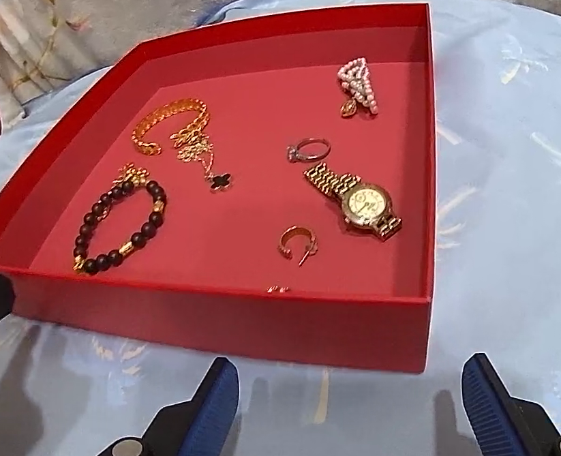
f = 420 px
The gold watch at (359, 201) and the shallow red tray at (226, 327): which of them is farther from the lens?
The gold watch is further away.
